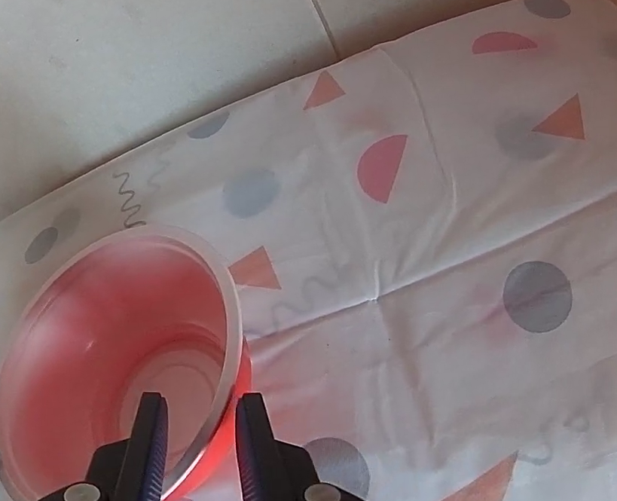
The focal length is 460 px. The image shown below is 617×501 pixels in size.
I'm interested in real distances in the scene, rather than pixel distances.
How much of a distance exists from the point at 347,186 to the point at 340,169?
1.2cm

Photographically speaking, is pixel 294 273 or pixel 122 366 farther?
pixel 294 273

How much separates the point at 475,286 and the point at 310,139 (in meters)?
0.116

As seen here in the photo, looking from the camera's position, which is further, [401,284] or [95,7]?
[95,7]

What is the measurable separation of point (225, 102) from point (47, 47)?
134mm

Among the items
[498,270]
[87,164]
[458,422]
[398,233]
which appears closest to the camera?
[458,422]

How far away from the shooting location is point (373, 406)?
159mm

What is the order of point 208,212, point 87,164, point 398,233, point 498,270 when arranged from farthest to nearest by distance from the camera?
point 87,164 → point 208,212 → point 398,233 → point 498,270

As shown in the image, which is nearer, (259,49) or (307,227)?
(307,227)

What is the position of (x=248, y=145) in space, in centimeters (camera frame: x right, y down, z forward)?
(-3.2, -5.9, 25.3)

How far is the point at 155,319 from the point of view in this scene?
163 millimetres

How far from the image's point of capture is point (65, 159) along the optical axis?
1.037ft

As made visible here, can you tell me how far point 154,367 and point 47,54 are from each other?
224 mm

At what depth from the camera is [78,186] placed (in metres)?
0.300

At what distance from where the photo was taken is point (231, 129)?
0.871ft

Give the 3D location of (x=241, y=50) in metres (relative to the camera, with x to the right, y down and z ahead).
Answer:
(-0.040, -0.138, 0.296)

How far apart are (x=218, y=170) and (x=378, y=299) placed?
12.1 centimetres

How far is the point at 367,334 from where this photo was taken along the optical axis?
175mm

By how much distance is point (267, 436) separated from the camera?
0.314 feet

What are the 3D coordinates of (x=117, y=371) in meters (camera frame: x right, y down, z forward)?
(-0.073, 0.047, 0.164)

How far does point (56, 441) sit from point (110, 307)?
56 mm

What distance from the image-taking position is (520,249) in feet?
0.556

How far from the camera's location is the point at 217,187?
243 mm
